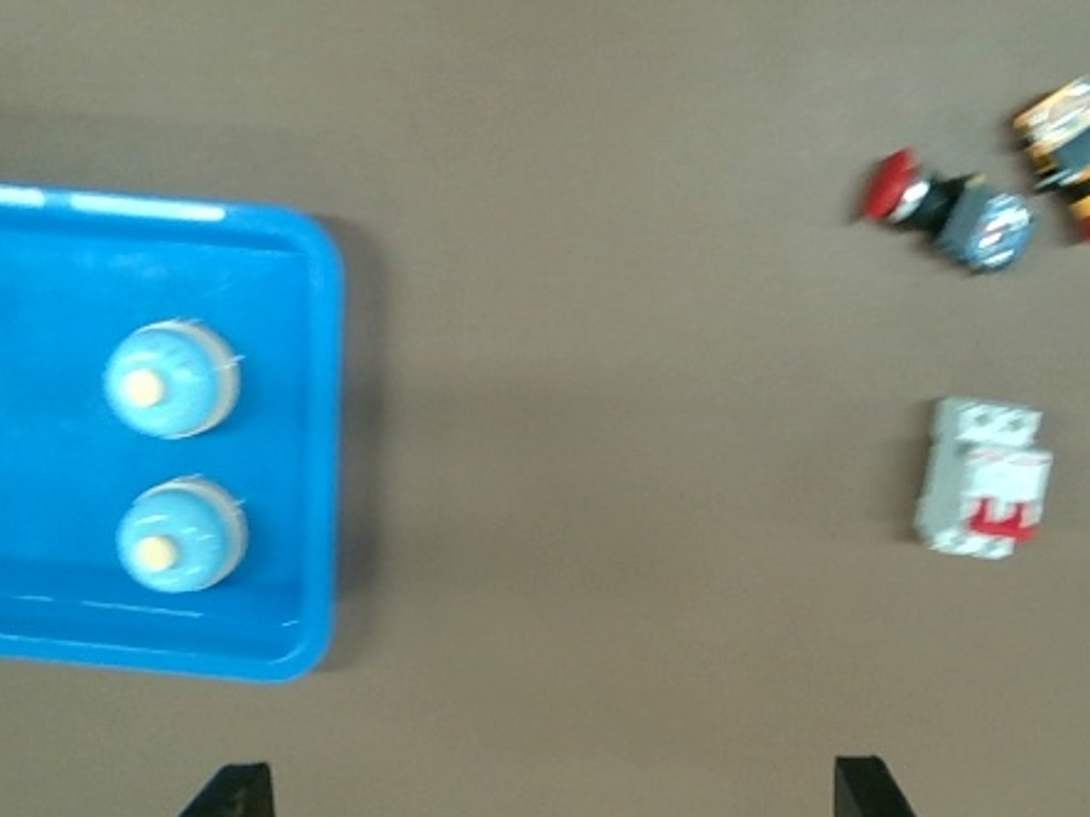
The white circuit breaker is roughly 2 inches across.
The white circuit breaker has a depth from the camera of 18 inches.
